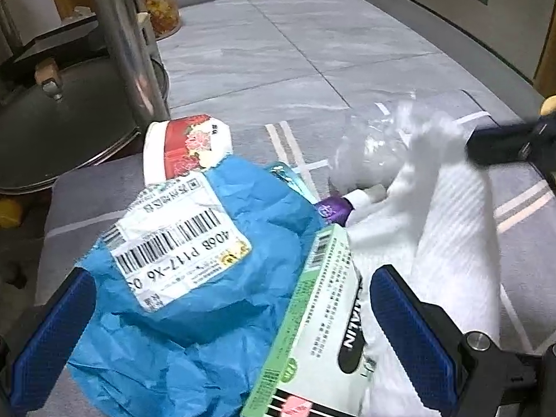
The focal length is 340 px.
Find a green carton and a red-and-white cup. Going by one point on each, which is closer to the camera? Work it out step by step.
Green carton: at (318, 340), depth ≈ 16.6 cm
Red-and-white cup: at (184, 145), depth ≈ 31.3 cm
Depths: 16.6 < 31.3
Closer: green carton
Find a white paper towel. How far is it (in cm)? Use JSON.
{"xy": [450, 234], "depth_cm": 14.6}
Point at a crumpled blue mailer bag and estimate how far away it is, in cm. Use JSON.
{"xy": [194, 313], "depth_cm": 18.0}
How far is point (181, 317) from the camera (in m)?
0.180
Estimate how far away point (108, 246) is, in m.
0.189
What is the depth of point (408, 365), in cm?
7.4
